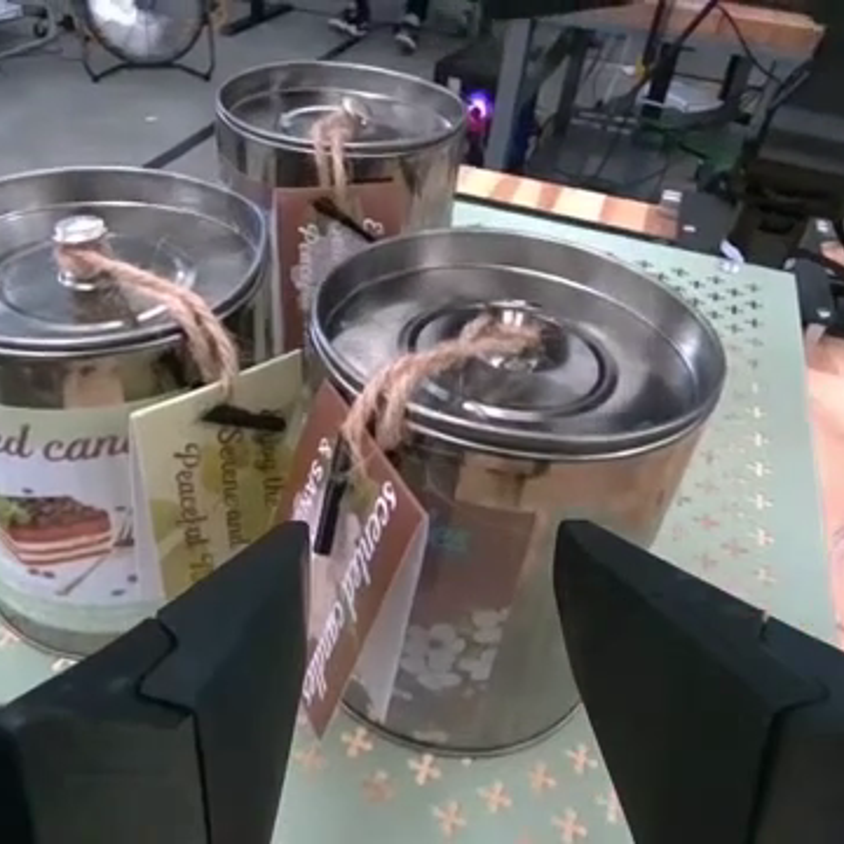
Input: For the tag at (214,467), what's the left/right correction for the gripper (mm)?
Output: Left by 38 mm
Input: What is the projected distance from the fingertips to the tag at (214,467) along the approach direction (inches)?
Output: ~1.1 in
